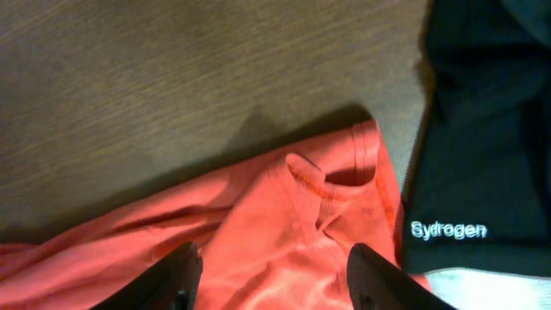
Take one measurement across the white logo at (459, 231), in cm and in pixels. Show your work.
Real size ~ 5.0 cm
Edges: (411, 231), (487, 231)
Size in the image = 487 - 411 = 76 px
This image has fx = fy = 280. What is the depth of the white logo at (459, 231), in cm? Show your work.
Distance from the camera = focal length * real size / size in the image = 280 * 5.0 / 76 = 18.4 cm
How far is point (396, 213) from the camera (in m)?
0.193
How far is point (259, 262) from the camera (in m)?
0.200
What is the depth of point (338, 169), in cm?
18.1
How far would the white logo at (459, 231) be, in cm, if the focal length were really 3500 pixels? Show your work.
Distance from the camera = focal length * real size / size in the image = 3500 * 5.0 / 76 = 230.3 cm
